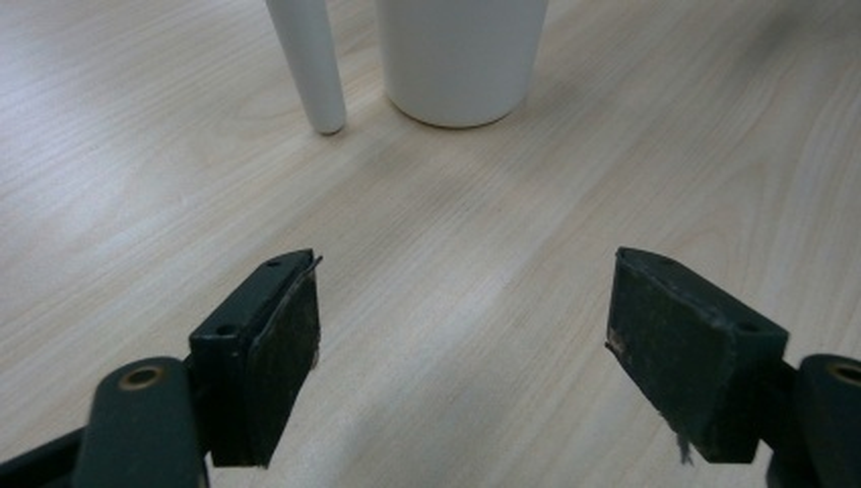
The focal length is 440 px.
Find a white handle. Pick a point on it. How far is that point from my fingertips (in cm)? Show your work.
Where the fingertips would meet: at (468, 273), depth ≈ 11.4 cm
White handle: at (321, 76), depth ≈ 17.5 cm
Ahead = object depth - fingertip depth = 17.5 - 11.4 = 6.1 cm
Right of the fingertips ≈ -5.3 cm
Down from the fingertips ≈ -7.4 cm
Straight-line distance = sqrt(ahead^2 + right^2 + down^2) = sqrt(6.1^2 + (-5.3)^2 + (-7.4)^2) = 11.0 cm
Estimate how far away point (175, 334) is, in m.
0.15
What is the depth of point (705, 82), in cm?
22.1
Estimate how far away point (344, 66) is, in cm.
23.3
